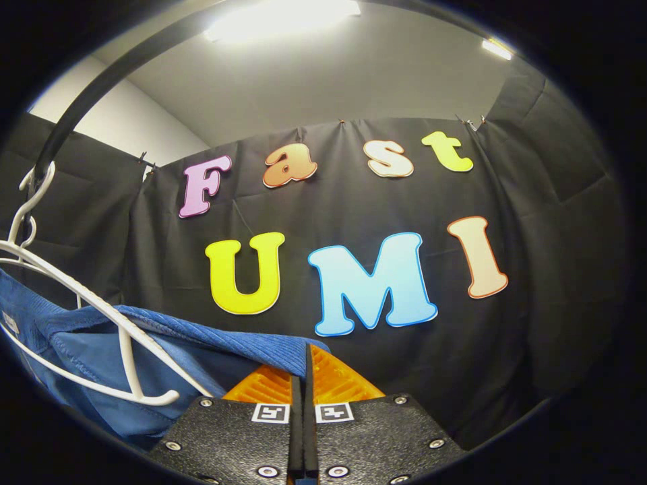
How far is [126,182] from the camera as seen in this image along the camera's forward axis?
2.533 feet

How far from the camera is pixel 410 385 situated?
44.5 cm

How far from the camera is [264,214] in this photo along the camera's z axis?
74.9cm

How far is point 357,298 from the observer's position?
57.5 cm

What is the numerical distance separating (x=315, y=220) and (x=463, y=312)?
0.576 metres

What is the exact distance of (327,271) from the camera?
0.624 metres

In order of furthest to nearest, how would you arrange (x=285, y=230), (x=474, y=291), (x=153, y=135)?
(x=153, y=135) → (x=285, y=230) → (x=474, y=291)

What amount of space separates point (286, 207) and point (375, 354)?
61.2 cm

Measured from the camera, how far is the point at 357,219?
0.678 m

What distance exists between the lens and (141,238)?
0.737m

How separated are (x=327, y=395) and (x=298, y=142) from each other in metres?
1.002

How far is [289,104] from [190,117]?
1.275 metres

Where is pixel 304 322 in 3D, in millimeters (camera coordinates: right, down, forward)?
(-51, 261, 572)

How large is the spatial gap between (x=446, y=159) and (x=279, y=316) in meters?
0.903

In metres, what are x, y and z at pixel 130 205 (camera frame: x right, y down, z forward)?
(-1.014, -0.240, 0.779)

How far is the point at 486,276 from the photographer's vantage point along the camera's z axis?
51.6 cm

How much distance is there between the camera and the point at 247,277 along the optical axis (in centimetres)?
66.6

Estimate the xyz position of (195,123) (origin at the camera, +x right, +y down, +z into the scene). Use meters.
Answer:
(-1.590, -1.767, 1.988)

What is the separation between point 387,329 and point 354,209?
43.1cm

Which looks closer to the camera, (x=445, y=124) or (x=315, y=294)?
(x=315, y=294)

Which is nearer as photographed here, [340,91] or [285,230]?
[285,230]

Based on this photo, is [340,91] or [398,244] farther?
[340,91]

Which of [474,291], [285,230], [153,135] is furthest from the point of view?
[153,135]
